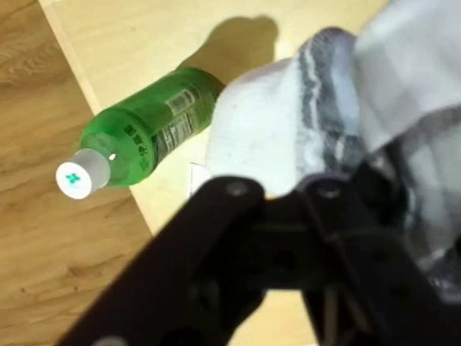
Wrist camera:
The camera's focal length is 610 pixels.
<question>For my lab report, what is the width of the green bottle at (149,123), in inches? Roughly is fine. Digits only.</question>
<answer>2</answer>
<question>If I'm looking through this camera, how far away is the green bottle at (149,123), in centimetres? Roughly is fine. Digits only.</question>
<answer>50</answer>
